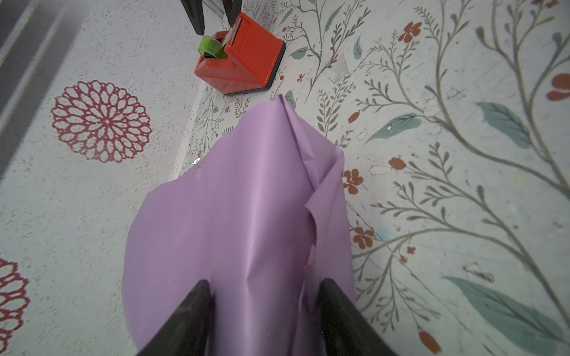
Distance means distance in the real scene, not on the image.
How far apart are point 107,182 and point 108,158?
0.163 feet

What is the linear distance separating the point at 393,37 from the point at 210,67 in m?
0.233

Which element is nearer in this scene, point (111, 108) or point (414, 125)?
point (414, 125)

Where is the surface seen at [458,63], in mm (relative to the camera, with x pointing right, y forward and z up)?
(107, 111, 59)

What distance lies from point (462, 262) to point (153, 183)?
21.38 inches

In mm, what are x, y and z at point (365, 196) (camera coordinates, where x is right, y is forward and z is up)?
(64, 130, -13)

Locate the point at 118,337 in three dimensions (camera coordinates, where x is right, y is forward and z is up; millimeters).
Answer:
(-311, 415, -316)

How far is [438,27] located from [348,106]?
6.6 centimetres

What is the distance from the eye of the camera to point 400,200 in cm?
11.4

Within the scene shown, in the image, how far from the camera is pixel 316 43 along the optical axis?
21.7 cm

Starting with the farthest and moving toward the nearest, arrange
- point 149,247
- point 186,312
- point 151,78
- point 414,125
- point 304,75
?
point 151,78 > point 304,75 > point 149,247 > point 414,125 > point 186,312

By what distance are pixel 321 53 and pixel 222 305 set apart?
0.727 ft

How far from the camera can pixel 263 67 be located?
0.826ft

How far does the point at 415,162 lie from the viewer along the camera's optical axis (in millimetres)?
114

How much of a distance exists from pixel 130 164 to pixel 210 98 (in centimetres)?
23.4

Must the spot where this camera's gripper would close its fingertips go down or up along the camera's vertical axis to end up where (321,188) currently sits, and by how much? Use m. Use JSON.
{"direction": "up", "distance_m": 0.045}

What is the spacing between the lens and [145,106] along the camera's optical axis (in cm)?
49.7

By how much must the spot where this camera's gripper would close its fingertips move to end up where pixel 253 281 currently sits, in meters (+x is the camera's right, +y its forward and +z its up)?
(-0.005, -0.023, 0.016)

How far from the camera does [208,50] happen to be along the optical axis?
28.5cm

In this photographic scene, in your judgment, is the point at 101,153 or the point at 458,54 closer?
the point at 458,54

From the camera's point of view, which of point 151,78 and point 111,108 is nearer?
point 111,108

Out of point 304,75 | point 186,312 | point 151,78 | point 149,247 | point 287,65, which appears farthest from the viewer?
point 151,78

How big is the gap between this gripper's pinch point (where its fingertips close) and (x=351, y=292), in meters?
0.051

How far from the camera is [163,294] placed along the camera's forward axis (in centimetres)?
13.3

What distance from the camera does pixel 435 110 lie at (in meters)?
0.114

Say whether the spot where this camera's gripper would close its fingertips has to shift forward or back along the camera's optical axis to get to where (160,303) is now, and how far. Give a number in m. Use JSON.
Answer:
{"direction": "forward", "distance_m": 0.039}

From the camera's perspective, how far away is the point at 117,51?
470mm
